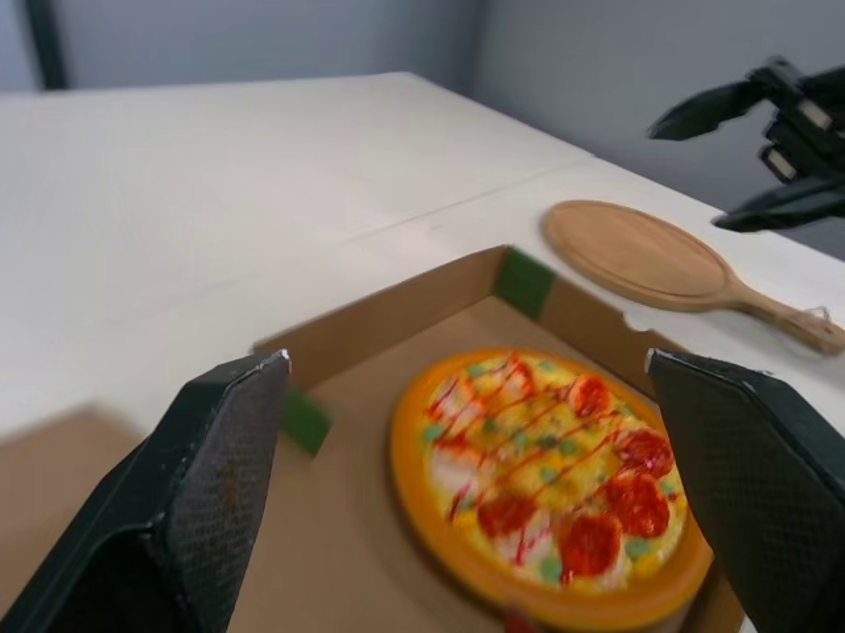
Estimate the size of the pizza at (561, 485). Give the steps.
True size: about 13.4 cm
Edges: (446, 378), (656, 573)
Apparent size = sqrt((656 - 446)^2 + (573 - 378)^2) = 287 px
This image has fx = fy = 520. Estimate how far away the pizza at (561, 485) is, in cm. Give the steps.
Distance = focal length * true size / apparent size = 520 * 13.4 / 287 = 24.3 cm
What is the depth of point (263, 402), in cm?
8.6
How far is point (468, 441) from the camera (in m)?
0.256
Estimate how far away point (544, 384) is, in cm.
29.6
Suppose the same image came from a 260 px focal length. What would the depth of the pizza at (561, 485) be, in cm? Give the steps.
Distance = focal length * true size / apparent size = 260 * 13.4 / 287 = 12.1 cm
